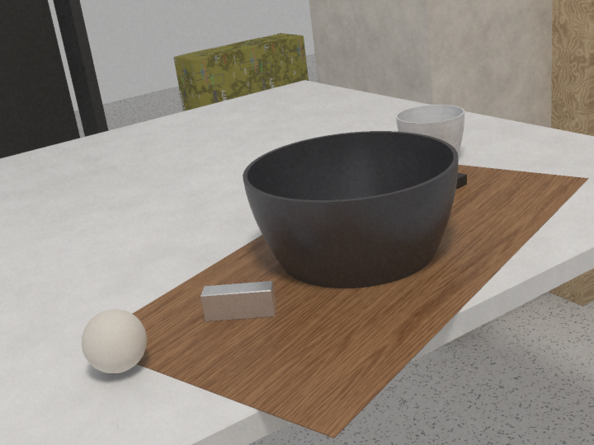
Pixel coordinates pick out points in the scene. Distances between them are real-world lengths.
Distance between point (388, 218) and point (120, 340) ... 27.0 cm
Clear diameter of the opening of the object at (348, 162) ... 22.1 cm
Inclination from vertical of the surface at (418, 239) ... 16°
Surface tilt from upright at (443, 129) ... 5°
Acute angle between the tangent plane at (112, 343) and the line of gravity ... 25°
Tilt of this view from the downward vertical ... 68°
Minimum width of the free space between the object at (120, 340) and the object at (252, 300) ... 6.9 cm
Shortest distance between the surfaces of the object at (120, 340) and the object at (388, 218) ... 16.5 cm
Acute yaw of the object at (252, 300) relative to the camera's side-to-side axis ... 4°
